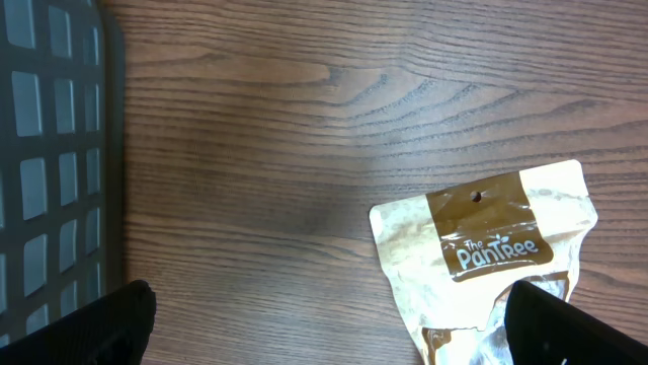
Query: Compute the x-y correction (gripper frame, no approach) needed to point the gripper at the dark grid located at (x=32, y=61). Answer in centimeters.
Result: You'd move 12.3 centimeters left and 5.8 centimeters up.
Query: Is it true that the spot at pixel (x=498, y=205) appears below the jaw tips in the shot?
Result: No.
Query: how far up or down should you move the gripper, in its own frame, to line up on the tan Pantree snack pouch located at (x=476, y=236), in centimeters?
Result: The gripper should go 7.4 centimeters down.
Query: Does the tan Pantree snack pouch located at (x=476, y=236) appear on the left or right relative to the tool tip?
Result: Confirmed: right.
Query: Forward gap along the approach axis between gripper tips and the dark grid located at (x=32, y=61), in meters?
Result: 0.075 meters in the pointing direction.
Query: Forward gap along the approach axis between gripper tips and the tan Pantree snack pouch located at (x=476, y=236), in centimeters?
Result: I'd say 13.6 centimeters.
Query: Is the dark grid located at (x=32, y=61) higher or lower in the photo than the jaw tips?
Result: In the photo, the dark grid located at (x=32, y=61) appears higher than the jaw tips.
